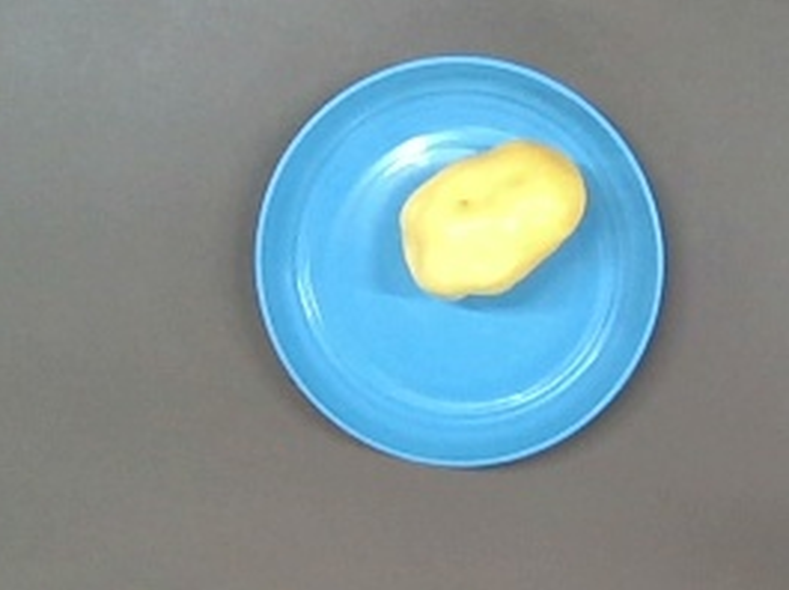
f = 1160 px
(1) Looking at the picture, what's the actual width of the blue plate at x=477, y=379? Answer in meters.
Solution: 0.198 meters
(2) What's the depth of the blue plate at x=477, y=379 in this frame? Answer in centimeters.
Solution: 58.6 centimeters
